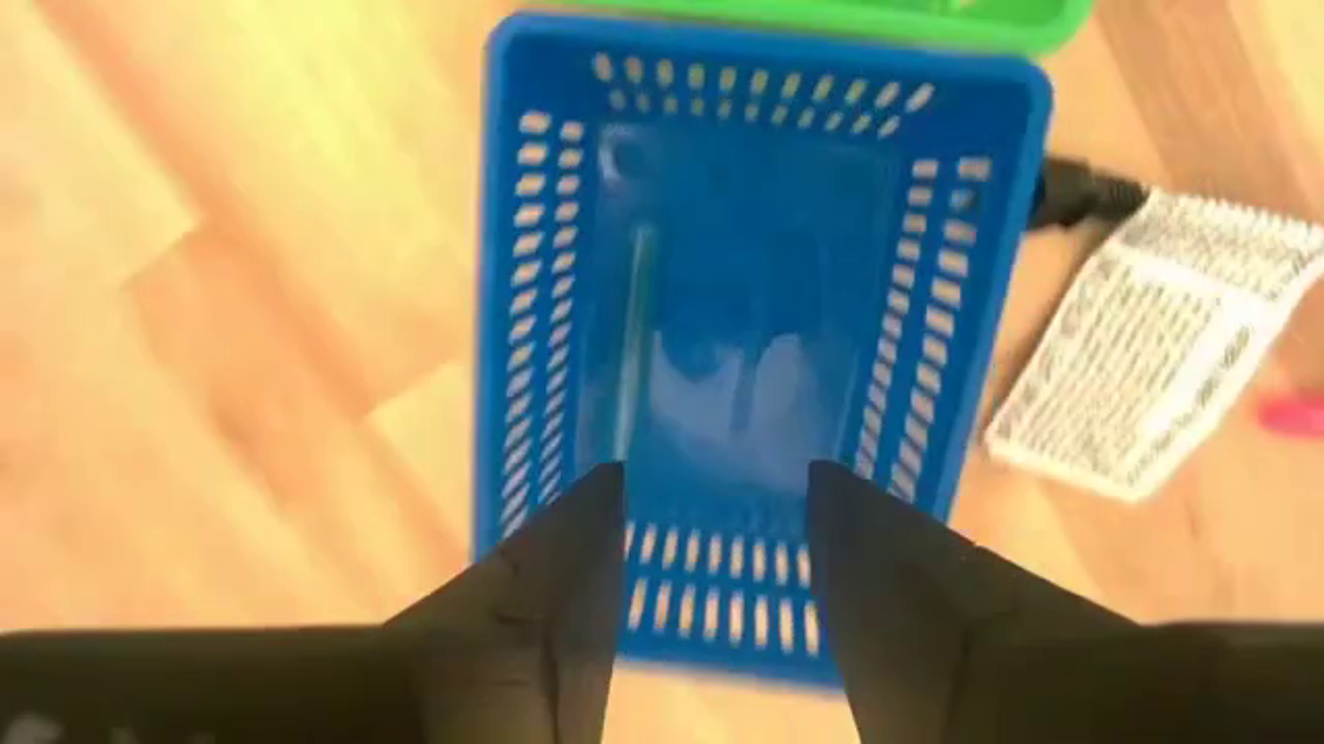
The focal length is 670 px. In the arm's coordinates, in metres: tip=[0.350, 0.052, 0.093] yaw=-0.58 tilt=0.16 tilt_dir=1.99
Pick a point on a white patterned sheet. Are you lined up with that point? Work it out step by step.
White patterned sheet: pixel (1149, 342)
Going straight down, the gripper lands at: (735, 347)
Gap right in the picture ~ 0.120 m
Gap up in the picture ~ 0.005 m
Picture right, in the arm's axes = (cos(yaw), sin(yaw)) = (cos(-0.58), sin(-0.58)) = (0.836, -0.548)
Picture up, in the arm's axes = (-sin(yaw), cos(yaw)) = (0.548, 0.836)
Move = gap right * picture right + gap up * picture up = 0.120 * (0.836, -0.548) + 0.005 * (0.548, 0.836) = (0.103, -0.062) m
Goal = tip + move = (0.350, 0.052) + (0.103, -0.062) = (0.453, -0.010) m
Distance to move = sqrt(0.103**2 + (-0.062)**2) = 0.120 m
Lined up (within 0.02 m)? 0.120 >= 0.02, so no
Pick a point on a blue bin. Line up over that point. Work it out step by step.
Blue bin: pixel (756, 333)
Going straight down, the gripper lands at: (735, 347)
Gap right in the picture ~ 0.007 m
Gap up in the picture ~ 0.004 m
Picture right, in the arm's axes = (cos(yaw), sin(yaw)) = (cos(-0.58), sin(-0.58)) = (0.836, -0.548)
Picture up, in the arm's axes = (-sin(yaw), cos(yaw)) = (0.548, 0.836)
Move = gap right * picture right + gap up * picture up = 0.007 * (0.836, -0.548) + 0.004 * (0.548, 0.836) = (0.008, 0.000) m
Goal = tip + move = (0.350, 0.052) + (0.008, 0.000) = (0.358, 0.052) m
Distance to move = sqrt(0.008**2 + 0.000**2) = 0.008 m
Lined up before the move (within 0.02 m)? 0.008 < 0.02, so yes
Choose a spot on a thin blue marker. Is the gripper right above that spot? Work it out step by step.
Thin blue marker: pixel (632, 342)
Going straight down, the gripper lands at: (735, 347)
Gap right in the picture ~ -0.032 m
Gap up in the picture ~ 0.001 m
Picture right, in the arm's axes = (cos(yaw), sin(yaw)) = (cos(-0.58), sin(-0.58)) = (0.836, -0.548)
Picture up, in the arm's axes = (-sin(yaw), cos(yaw)) = (0.548, 0.836)
Move = gap right * picture right + gap up * picture up = -0.032 * (0.836, -0.548) + 0.001 * (0.548, 0.836) = (-0.026, 0.018) m
Goal = tip + move = (0.350, 0.052) + (-0.026, 0.018) = (0.324, 0.070) m
Distance to move = sqrt((-0.026)**2 + 0.018**2) = 0.032 m
Lined up (within 0.02 m)? 0.032 >= 0.02, so no
